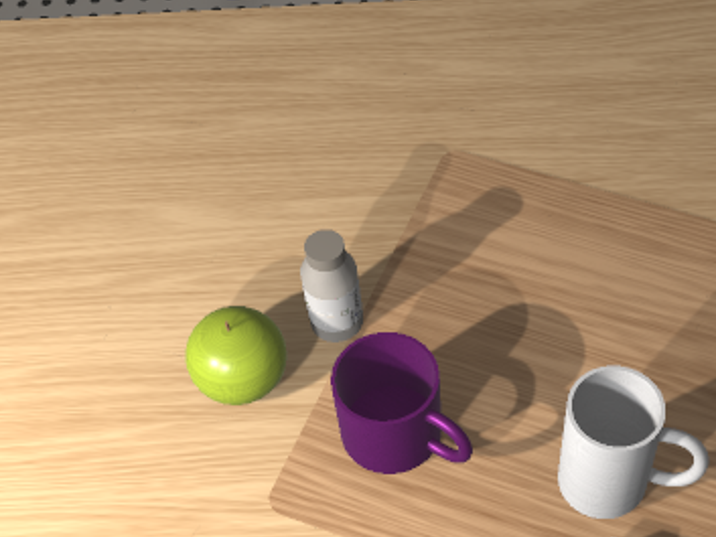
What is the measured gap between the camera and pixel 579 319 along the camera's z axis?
3.151 ft

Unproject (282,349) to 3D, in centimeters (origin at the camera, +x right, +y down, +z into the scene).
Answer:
(-5.7, 6.2, 91.4)

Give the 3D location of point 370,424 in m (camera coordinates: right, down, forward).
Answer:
(0.008, 0.109, 0.834)

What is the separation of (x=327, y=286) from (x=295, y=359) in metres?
0.084

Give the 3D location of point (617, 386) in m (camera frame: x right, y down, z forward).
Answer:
(0.181, 0.082, 0.824)

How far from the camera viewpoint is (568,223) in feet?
3.342

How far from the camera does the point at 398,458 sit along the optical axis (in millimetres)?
873

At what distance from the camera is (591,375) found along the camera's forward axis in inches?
31.79

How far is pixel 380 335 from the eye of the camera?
2.872 feet

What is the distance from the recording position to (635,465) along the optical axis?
2.597ft

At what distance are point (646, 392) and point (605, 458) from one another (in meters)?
0.059

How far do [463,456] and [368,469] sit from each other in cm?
8.2

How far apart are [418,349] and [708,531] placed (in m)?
0.248

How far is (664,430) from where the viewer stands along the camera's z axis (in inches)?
31.21

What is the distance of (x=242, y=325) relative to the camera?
0.900 meters

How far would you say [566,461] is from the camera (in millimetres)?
827
